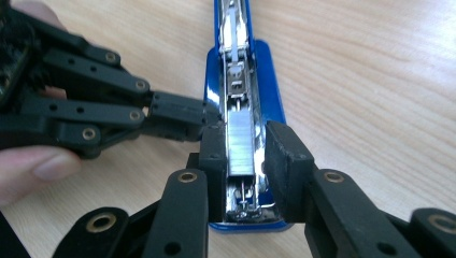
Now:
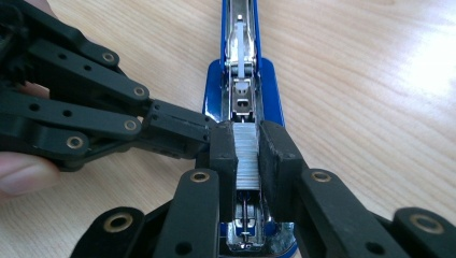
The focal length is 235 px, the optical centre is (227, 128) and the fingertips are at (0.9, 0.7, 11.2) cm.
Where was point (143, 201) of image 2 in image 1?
[158, 183]
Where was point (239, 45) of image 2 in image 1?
[232, 31]
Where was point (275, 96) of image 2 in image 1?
[272, 76]
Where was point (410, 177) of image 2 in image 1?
[410, 143]
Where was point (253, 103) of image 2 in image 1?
[247, 84]
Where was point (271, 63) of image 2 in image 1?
[266, 44]
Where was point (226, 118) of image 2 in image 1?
[222, 102]
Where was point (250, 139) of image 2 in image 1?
[245, 126]
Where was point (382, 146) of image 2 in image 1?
[381, 114]
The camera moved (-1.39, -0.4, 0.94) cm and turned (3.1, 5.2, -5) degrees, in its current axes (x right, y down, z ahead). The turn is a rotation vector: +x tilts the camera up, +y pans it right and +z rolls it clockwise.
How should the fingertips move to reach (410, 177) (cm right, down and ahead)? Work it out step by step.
Same point in image 1: (410, 143)
Lens distortion: small
Without the rotation = (410, 143) rotated by (-3.1, -5.2, 5) degrees = (377, 169)
Parallax in x = 377 - 410 = -33 px
Pixels from centre = 377 - 227 = 150 px
Depth = (focal length × move right - pixels from centre × move ahead) / parallax = (235 × (-1.39) - 150 × 0.94) / (-33) = (-326.65 - 141) / (-33) = -467.65 / (-33) = 14.2 cm
Right of the camera = (x - centre x) × depth / focal length = (410 - 227) × 14.2 / 235 = 11.1 cm
Down from the camera = (y - centre y) × depth / focal length = (177 - 128) × 14.2 / 235 = 3.0 cm
Offset = (right, down, depth) - fingertips = (11.1, 3.0, 14.2) - (0.9, 0.7, 11.2) = (10.2, 2.3, 3.0) cm
Between the fingers? no
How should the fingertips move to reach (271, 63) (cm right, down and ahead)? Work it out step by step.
Same point in image 1: (266, 44)
Lens distortion: small
Without the rotation = (266, 44) rotated by (-3.1, -5.2, 5) degrees = (250, 62)
Parallax in x = 250 - 271 = -21 px
Pixels from centre = 250 - 227 = 23 px
Depth = (focal length × move right - pixels from centre × move ahead) / parallax = (235 × (-1.39) - 23 × 0.94) / (-21) = (-326.65 - 21.62) / (-21) = -348.27 / (-21) = 16.6 cm
Right of the camera = (x - centre x) × depth / focal length = (271 - 227) × 16.6 / 235 = 3.1 cm
Down from the camera = (y - centre y) × depth / focal length = (63 - 128) × 16.6 / 235 = -4.6 cm
Offset = (right, down, depth) - fingertips = (3.1, -4.6, 16.6) - (0.9, 0.7, 11.2) = (2.2, -5.3, 5.4) cm
Between the fingers? no
